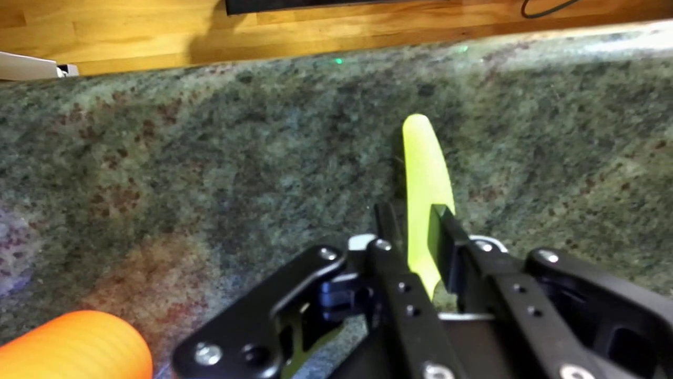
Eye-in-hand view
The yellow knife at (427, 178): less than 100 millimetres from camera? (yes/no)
no
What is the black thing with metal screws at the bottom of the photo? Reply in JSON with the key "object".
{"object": "robot gripper"}
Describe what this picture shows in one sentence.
A black gripper is positioned around a long yellow-green object that looks like a plastic knife, above a dark speckled stone countertop, with a ridged orange object in the lower left corner and a wooden surface beyond the counter.
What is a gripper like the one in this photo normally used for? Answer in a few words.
Grasping and holding objects
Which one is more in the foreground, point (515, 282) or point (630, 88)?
point (515, 282)
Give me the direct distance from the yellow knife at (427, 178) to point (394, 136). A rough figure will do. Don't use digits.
twenty-four millimetres
